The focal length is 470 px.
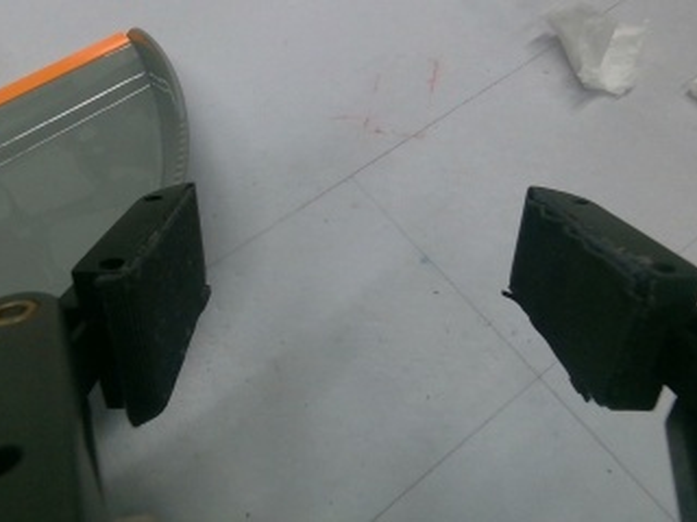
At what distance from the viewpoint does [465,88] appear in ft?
0.641

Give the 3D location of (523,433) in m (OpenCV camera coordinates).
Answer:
(0.051, 0.050, 0.139)

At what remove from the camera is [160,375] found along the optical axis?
8.1 centimetres

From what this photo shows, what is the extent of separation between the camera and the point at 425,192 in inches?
6.87

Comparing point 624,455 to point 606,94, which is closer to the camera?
point 624,455

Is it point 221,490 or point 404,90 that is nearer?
point 221,490

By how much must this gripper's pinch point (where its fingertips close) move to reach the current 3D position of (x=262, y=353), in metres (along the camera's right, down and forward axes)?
(-0.028, 0.034, 0.043)

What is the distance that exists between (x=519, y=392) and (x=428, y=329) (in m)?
0.033

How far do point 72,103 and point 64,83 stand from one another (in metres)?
0.012

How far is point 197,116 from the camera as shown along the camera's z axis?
7.58 inches

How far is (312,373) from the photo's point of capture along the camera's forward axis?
0.148 meters

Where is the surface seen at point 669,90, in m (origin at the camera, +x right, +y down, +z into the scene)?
(0.127, -0.068, 0.190)

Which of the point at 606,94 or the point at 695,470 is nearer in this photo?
the point at 695,470

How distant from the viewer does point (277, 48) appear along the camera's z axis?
0.208 meters

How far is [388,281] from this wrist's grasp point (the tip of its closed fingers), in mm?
55

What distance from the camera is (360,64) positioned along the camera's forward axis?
20.3 cm

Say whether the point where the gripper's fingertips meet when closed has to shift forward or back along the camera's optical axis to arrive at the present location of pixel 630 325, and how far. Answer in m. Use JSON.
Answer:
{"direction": "back", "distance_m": 0.031}

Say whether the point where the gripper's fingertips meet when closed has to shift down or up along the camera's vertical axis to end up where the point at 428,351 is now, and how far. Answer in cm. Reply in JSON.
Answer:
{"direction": "down", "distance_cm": 3.3}

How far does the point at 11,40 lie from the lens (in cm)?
21.3

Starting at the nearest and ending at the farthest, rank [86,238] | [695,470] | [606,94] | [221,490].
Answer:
[695,470], [221,490], [86,238], [606,94]

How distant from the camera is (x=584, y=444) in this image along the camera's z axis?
0.137 m

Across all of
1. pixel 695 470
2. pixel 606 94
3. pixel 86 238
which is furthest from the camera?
pixel 606 94

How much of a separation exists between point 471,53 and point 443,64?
1.4 cm

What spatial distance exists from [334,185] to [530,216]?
9.0 centimetres

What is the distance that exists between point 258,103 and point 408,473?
0.150 m

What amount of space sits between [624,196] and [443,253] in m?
0.069

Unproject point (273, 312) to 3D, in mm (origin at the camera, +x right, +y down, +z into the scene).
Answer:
(-25, 17, 156)
